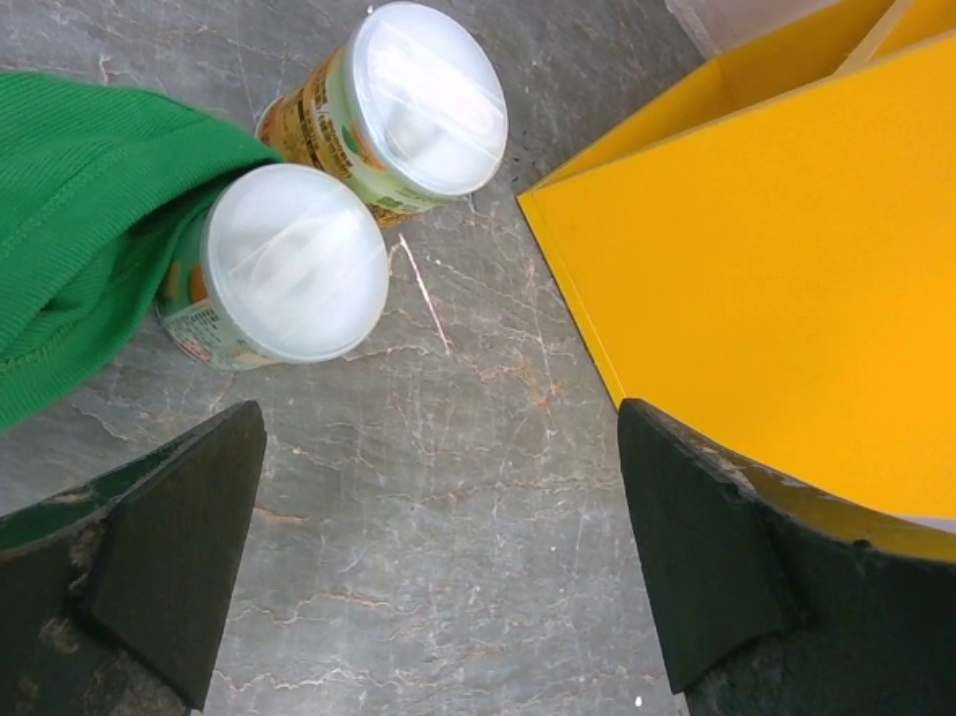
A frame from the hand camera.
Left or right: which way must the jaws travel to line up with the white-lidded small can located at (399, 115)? left
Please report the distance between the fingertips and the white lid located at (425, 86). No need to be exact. 14 centimetres
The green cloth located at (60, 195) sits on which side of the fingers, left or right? left
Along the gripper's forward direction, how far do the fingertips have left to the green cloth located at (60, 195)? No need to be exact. 7 centimetres
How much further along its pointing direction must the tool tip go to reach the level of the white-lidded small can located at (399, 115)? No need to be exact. 13 centimetres
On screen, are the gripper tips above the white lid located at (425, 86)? no
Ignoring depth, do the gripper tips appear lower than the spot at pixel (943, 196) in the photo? yes
